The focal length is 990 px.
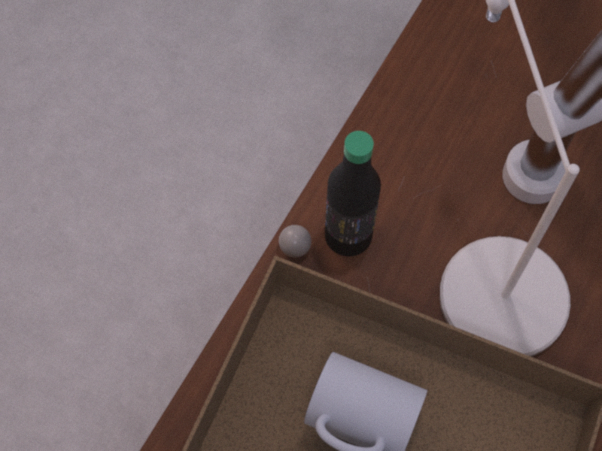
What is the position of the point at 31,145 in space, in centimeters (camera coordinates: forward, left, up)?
(228.3, 62.1, 18.5)

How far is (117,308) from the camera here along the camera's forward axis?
2.116 m

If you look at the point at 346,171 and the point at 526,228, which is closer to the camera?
the point at 346,171

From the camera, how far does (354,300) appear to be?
1.150m

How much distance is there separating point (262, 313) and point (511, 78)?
1.553 ft

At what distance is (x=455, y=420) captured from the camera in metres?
1.134

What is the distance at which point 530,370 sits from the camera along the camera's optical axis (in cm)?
111.5

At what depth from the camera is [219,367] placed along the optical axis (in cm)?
116.2

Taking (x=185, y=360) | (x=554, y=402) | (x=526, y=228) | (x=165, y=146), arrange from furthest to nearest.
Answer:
(x=165, y=146) > (x=185, y=360) > (x=526, y=228) > (x=554, y=402)

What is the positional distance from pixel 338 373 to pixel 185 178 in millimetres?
1245

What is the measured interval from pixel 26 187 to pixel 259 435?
129.2cm

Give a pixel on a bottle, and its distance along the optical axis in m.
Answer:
[352, 198], 1.086 m

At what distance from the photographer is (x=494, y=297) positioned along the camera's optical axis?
1186 mm

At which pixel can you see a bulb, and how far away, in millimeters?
(495,9), 931 millimeters

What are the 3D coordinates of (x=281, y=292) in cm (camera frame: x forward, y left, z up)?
(119.9, 2.4, -8.2)

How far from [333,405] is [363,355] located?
0.393 feet

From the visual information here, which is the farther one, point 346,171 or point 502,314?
point 502,314

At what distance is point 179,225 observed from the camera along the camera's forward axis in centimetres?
219.9

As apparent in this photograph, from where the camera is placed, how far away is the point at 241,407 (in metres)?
1.140
